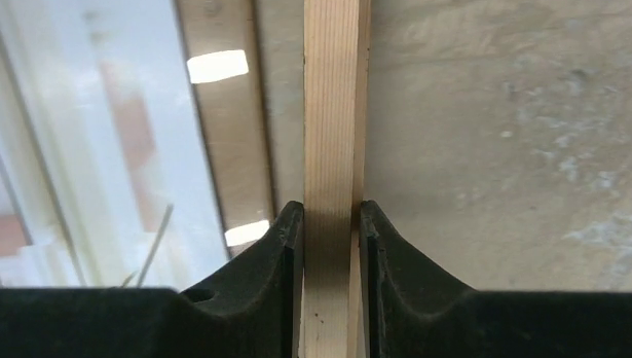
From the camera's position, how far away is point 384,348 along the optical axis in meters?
0.090

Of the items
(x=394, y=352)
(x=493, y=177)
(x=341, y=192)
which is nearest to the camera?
(x=394, y=352)

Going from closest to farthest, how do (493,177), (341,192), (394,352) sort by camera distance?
(394,352), (341,192), (493,177)

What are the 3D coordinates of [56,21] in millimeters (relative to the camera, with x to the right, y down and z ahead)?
(-79, -48, 136)

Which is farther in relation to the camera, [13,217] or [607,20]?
[13,217]

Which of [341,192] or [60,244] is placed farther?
[60,244]

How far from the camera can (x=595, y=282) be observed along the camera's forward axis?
0.563 ft

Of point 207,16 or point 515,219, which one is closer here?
point 207,16

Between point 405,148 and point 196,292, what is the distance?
9.7 cm

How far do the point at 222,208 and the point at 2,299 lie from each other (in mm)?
124

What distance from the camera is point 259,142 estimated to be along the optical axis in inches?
5.96

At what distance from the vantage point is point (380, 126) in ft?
0.497

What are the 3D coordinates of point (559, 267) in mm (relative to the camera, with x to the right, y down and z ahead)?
(95, 35, 169)

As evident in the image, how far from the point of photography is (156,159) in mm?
151

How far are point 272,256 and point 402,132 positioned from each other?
2.96 inches

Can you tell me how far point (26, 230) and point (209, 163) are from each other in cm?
7.0

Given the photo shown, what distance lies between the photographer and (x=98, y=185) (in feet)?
0.506

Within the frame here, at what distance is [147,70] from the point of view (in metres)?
0.141

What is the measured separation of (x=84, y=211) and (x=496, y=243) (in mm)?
149

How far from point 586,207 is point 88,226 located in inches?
7.08

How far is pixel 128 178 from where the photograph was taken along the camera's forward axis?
153 millimetres

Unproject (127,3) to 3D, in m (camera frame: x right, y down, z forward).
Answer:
(-0.057, -0.053, 0.135)

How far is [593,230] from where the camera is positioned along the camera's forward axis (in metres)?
0.164
